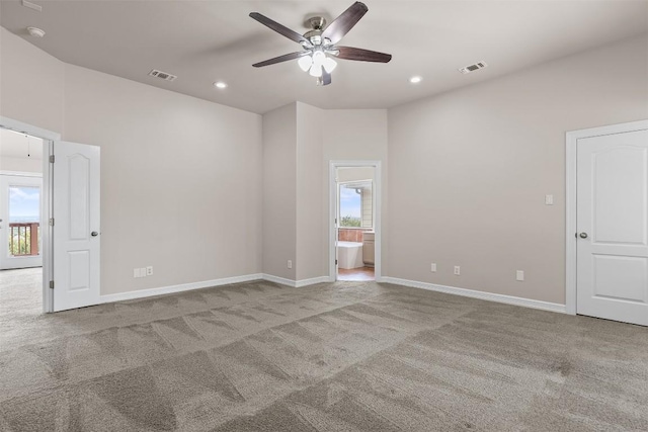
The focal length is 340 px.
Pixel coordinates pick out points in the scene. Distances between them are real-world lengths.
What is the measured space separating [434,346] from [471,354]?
31cm

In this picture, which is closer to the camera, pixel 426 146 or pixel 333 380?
pixel 333 380

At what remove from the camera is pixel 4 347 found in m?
3.02

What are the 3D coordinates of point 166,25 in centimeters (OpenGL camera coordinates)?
(-159, 192, -339)

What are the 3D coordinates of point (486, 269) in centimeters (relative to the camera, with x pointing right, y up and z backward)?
(231, -76, -478)

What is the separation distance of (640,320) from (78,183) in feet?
22.0

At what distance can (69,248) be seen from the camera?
4.19 m

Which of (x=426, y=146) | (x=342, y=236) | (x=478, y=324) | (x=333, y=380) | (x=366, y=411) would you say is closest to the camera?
(x=366, y=411)

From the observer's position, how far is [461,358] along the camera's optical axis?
110 inches

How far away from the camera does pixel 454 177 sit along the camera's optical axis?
5148 millimetres

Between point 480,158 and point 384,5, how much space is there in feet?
8.86

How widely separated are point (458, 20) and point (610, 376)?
10.9 feet

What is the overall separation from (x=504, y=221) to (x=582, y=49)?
219 cm

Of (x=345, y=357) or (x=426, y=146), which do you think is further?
(x=426, y=146)

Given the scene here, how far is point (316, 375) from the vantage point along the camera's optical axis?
2490mm

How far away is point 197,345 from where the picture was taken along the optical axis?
307 centimetres

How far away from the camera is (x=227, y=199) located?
586cm

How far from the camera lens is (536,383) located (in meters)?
2.39

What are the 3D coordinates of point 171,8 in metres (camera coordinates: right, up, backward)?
(-1.41, 1.92, -3.12)

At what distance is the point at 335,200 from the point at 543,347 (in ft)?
12.5

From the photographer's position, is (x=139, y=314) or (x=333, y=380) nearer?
(x=333, y=380)

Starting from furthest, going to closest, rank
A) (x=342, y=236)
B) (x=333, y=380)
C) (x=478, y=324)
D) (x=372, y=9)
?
(x=342, y=236) → (x=478, y=324) → (x=372, y=9) → (x=333, y=380)

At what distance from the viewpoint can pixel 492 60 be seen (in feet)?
13.5
